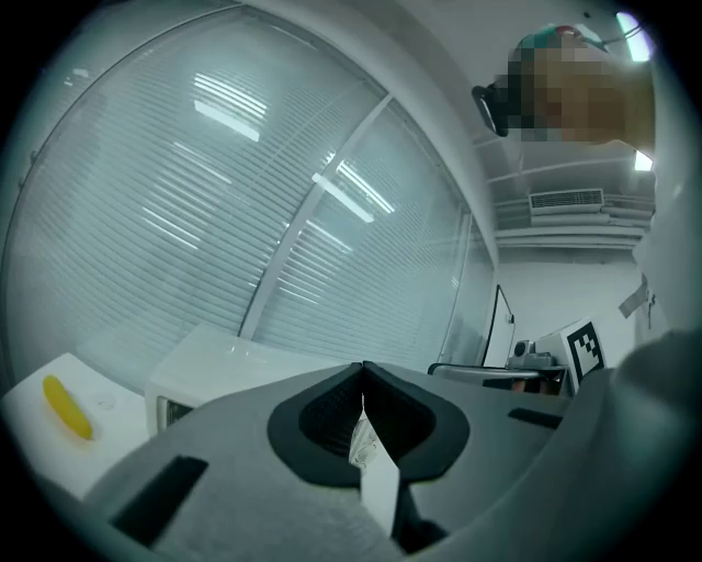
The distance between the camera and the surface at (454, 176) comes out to 0.998 m.
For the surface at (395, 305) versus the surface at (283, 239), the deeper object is the surface at (395, 305).
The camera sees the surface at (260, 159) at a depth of 0.371 m.
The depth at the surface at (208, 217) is 0.319 m.
